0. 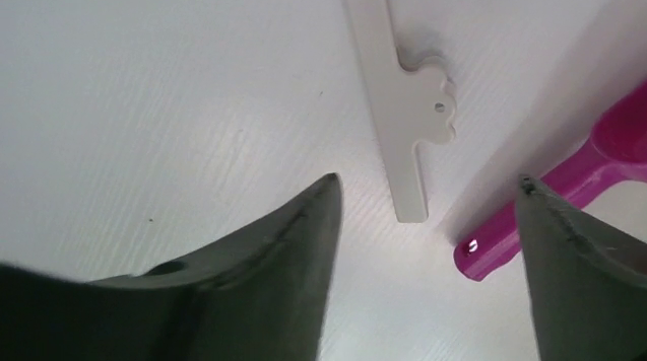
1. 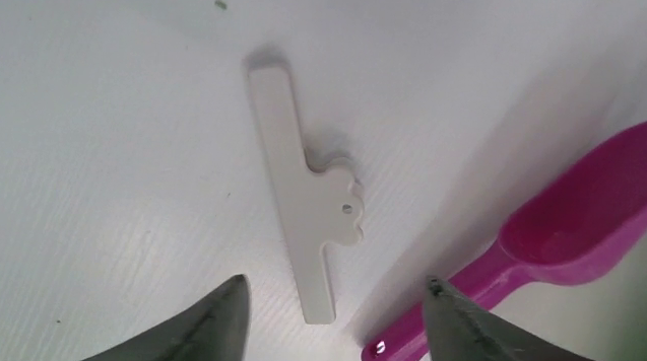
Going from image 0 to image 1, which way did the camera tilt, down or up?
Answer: up
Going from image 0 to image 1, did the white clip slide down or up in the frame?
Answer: down
